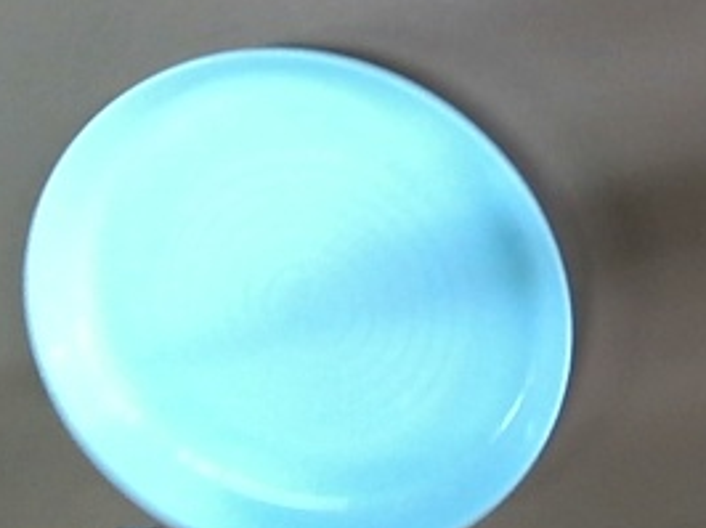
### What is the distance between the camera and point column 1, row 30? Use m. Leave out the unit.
0.363

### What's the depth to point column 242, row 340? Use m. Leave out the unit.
0.379

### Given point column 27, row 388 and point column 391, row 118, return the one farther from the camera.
point column 27, row 388

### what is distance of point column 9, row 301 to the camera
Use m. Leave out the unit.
0.401

